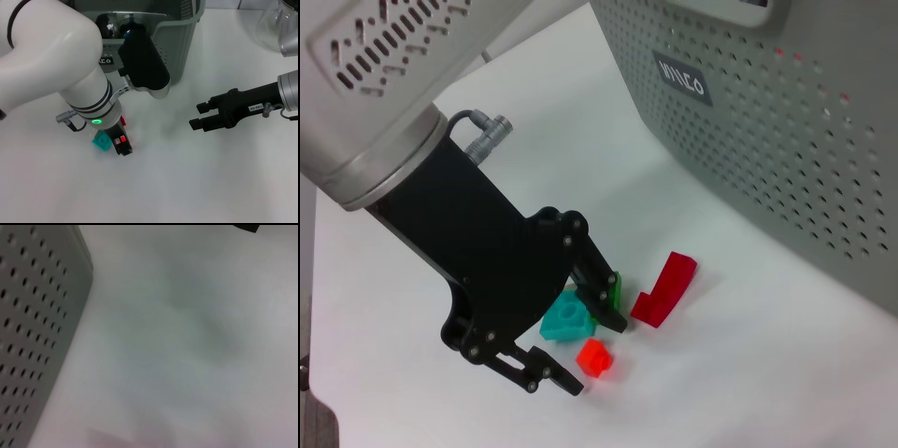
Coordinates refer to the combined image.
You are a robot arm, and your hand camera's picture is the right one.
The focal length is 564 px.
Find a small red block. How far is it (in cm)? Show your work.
Position in the image: (594, 357)
Endpoints: (583, 347), (606, 371)
Apparent span = √((606 − 583)² + (371 − 347)²) = 33 px
Real span ≈ 1.9 cm
Distance = focal length × real span ÷ apparent span = 564 × 1.9 ÷ 33 = 32.5 cm
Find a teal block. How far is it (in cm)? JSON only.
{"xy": [568, 317], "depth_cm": 34.0}
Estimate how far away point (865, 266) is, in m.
0.258
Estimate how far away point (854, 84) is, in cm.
18.7
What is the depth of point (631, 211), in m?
0.405
